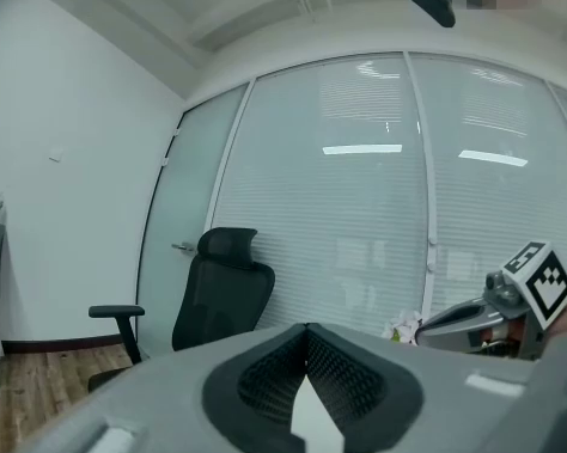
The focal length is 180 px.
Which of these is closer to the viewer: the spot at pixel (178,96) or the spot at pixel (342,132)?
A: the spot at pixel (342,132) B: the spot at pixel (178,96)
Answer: A
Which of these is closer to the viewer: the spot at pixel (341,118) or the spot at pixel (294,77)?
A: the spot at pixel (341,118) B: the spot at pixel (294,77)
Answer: A
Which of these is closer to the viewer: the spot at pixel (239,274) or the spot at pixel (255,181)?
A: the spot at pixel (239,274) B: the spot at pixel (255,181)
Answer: A
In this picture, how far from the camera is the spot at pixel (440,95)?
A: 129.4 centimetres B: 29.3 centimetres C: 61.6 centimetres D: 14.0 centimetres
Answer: C
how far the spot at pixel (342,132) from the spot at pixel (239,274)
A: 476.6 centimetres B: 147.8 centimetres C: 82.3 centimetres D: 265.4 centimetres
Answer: C
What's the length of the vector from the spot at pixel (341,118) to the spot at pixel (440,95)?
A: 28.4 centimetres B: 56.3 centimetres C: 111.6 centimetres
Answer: B
